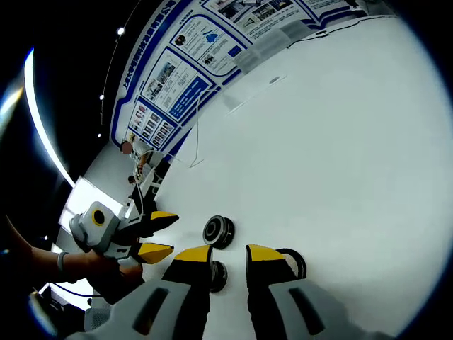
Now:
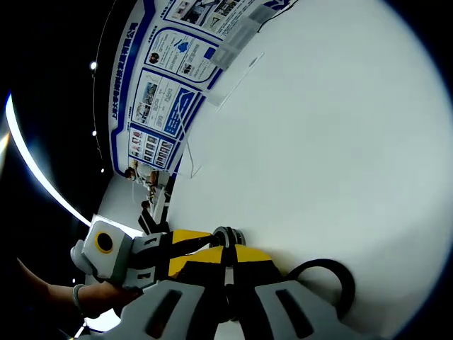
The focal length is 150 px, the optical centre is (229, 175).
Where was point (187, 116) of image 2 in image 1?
[195, 105]
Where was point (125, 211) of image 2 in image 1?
[110, 179]
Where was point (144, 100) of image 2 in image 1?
[158, 78]
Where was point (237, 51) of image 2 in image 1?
[261, 57]
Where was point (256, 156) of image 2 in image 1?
[257, 167]
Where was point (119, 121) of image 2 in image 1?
[128, 92]
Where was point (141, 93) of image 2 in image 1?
[158, 71]
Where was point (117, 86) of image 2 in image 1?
[137, 57]
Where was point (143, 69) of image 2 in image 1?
[166, 48]
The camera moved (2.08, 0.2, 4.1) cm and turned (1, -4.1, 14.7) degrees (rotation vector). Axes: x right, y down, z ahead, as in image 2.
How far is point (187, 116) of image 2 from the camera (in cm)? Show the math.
Same point in image 1: (195, 105)
Lens distortion: too large to triangulate
Depth ~ 237.2 cm
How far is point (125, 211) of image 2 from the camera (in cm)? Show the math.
Same point in image 1: (110, 179)
Lens distortion: too large to triangulate
Depth ~ 358.9 cm
